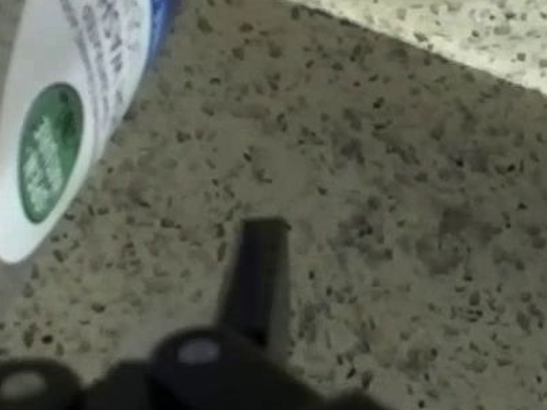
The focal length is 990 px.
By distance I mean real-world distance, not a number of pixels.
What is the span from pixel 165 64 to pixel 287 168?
0.045 metres

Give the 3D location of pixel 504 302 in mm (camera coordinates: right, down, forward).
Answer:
(60, 25, 253)

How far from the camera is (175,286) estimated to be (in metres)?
0.241

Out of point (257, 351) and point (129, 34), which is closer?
point (257, 351)

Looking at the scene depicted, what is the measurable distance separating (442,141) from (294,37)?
53 millimetres

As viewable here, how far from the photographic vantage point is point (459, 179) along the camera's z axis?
271mm

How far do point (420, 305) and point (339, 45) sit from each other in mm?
84

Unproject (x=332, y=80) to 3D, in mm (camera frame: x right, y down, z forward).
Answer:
(17, -36, 281)

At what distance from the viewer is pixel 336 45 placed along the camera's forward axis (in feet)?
0.943

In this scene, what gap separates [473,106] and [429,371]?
8.4cm

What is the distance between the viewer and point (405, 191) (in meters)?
0.265

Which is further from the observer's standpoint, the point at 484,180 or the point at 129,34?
the point at 484,180

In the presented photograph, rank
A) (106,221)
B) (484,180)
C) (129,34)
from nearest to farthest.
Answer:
(129,34)
(106,221)
(484,180)

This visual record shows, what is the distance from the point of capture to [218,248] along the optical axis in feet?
0.814

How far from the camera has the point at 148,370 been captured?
115 millimetres

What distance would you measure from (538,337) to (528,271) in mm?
19

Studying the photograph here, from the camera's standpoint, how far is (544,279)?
259 millimetres

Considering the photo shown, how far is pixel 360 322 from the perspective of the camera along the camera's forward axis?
0.244 m

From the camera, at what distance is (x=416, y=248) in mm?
257

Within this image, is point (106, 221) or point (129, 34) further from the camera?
point (106, 221)

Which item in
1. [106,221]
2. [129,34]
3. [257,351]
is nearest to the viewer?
[257,351]

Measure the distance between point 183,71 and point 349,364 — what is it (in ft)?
0.306

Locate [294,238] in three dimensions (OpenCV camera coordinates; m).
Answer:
(0.006, 0.008, 0.253)
